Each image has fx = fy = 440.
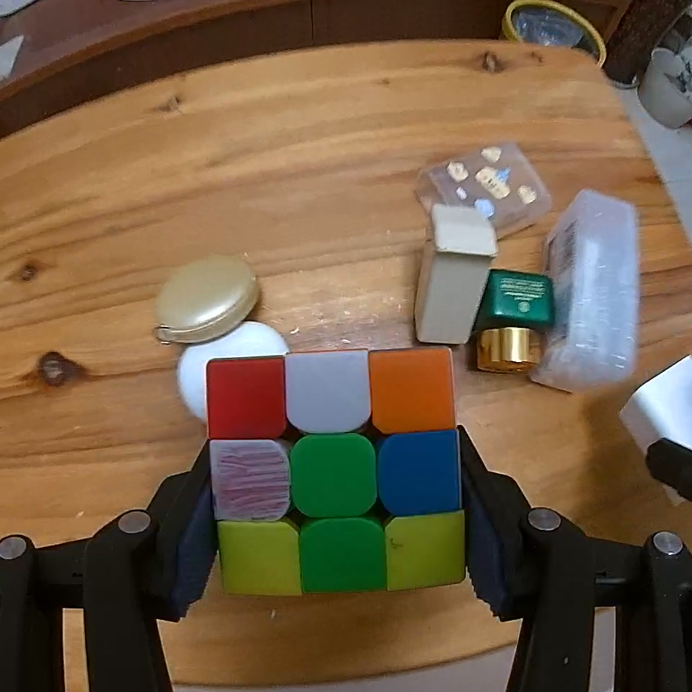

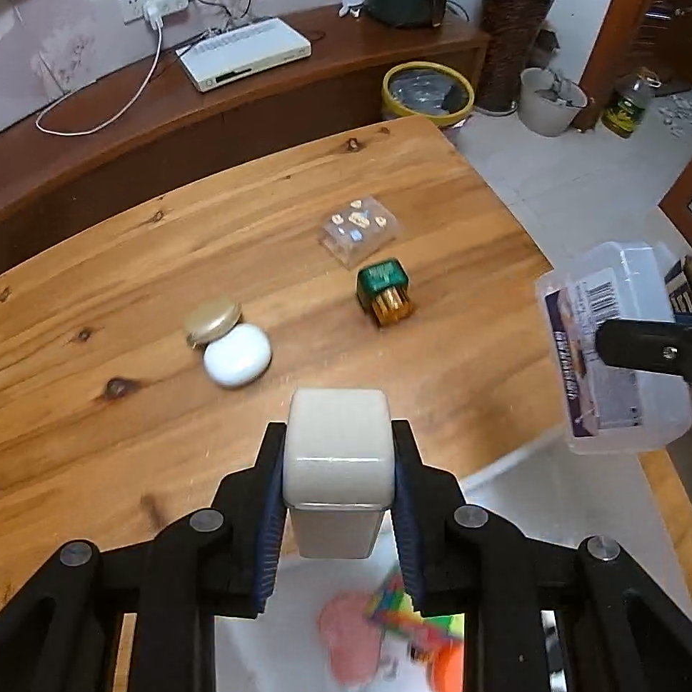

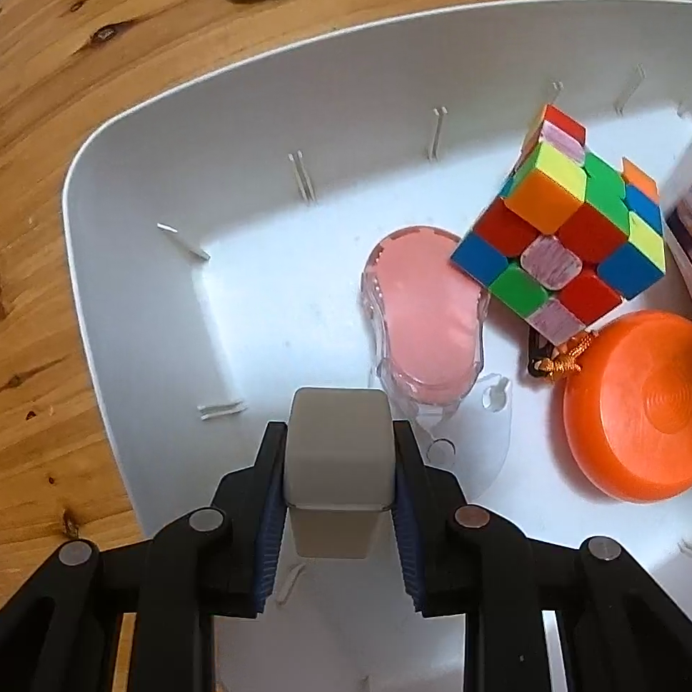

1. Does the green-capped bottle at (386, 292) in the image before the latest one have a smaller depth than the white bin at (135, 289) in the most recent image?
no
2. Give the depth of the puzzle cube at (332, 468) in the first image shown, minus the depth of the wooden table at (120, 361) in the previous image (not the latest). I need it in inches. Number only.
-10.7
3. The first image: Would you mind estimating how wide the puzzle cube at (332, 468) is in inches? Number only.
0.6
